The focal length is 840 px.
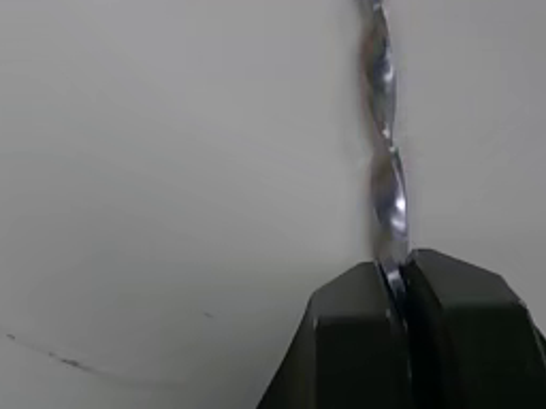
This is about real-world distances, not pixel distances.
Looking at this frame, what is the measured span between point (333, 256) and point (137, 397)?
1.10 inches

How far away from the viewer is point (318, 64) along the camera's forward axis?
112 mm

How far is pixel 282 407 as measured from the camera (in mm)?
74

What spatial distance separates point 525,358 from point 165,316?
1.86 inches

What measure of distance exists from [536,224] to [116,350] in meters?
0.05

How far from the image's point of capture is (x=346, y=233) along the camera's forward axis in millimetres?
101

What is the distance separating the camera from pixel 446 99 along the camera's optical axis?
107mm

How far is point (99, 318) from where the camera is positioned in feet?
0.34

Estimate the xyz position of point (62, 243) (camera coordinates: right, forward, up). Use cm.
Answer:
(-2.7, 10.8, -0.5)

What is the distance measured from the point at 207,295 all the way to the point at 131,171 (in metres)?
0.02

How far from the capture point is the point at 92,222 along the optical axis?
10.9 cm

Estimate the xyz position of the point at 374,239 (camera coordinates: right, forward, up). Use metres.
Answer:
(0.012, 0.100, -0.004)

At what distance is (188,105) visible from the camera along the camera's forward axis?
0.11m

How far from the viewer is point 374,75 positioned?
11.0cm

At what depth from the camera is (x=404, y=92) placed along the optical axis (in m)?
0.11

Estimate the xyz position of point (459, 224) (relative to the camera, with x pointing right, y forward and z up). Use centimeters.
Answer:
(2.2, 9.9, -0.2)
